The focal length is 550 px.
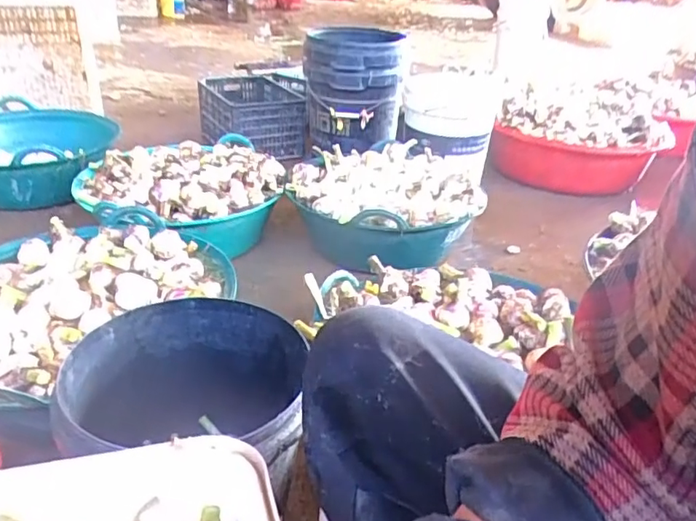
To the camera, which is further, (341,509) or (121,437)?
(121,437)

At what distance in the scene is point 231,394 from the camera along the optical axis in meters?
0.840

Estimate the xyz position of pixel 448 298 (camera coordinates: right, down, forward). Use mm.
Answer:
(182, 69, 988)

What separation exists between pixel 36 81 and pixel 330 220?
143.3 cm

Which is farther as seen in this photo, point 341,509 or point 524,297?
point 524,297

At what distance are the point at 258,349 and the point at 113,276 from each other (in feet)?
1.394

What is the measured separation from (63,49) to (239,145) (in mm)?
903

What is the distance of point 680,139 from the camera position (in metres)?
2.007

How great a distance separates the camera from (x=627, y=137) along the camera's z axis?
1921 millimetres

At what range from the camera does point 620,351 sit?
0.957ft

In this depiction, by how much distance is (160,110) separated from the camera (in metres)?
2.575

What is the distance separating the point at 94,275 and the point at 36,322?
16.1cm

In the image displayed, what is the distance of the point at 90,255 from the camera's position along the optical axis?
43.54 inches

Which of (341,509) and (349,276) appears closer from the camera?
(341,509)

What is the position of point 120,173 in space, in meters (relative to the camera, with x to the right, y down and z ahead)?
(-0.593, -0.227, 1.427)

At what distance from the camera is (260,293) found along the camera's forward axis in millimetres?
1385

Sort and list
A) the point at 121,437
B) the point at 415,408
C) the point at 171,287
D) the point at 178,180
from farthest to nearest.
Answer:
the point at 178,180 → the point at 171,287 → the point at 121,437 → the point at 415,408

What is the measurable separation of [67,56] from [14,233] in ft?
2.575

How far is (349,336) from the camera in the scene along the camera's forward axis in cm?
44.4

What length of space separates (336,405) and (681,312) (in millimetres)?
279

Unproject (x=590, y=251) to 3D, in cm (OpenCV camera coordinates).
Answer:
(49.2, -1.8, 111.0)

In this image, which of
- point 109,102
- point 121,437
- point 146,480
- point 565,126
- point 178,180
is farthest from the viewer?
point 109,102

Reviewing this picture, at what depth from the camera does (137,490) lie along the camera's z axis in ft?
1.516
